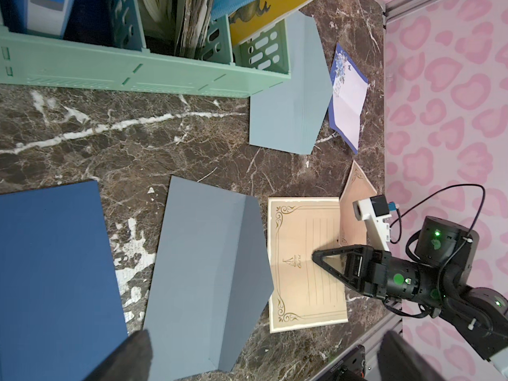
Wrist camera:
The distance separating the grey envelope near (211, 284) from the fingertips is 0.270 meters.
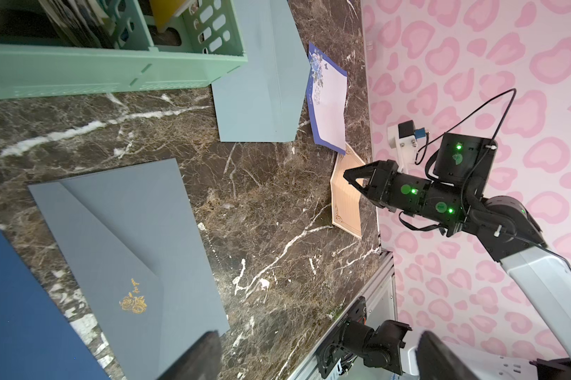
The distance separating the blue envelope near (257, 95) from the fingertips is 0.323 meters.
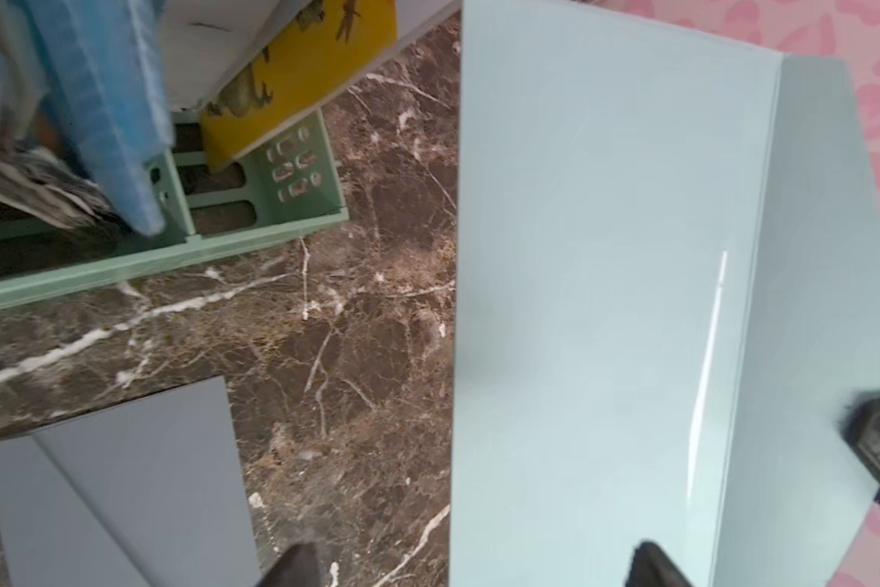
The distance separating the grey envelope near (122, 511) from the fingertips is 0.264 meters.
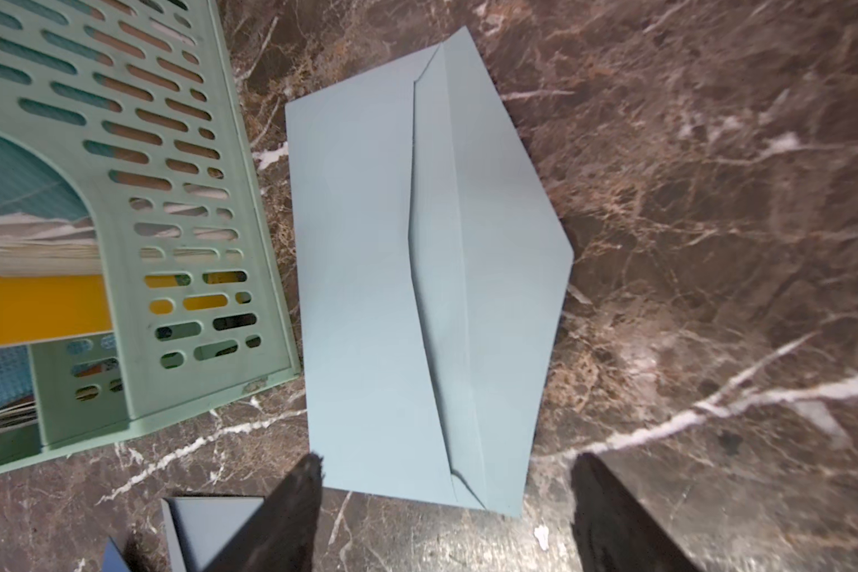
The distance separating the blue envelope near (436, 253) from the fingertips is 0.115 meters.
